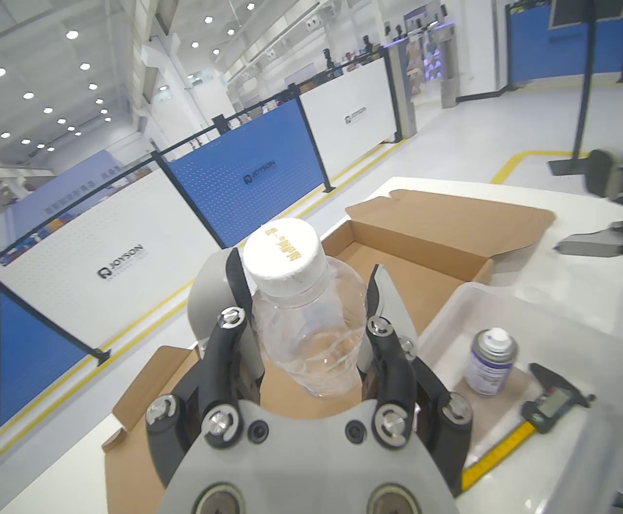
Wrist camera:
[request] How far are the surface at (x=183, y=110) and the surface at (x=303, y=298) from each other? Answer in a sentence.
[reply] It comes to 4.50 m.
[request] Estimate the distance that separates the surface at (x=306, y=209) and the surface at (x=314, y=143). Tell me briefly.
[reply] Straight line: 0.74 m.
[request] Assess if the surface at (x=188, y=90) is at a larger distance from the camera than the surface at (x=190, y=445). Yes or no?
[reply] yes
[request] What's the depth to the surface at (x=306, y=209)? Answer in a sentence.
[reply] That's 2.66 m.
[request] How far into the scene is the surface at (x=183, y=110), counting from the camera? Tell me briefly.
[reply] Estimated at 3.41 m.
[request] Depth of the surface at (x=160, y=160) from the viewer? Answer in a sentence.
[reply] The depth is 1.88 m.
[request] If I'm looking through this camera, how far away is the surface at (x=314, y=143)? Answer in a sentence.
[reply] It's 2.59 m away.
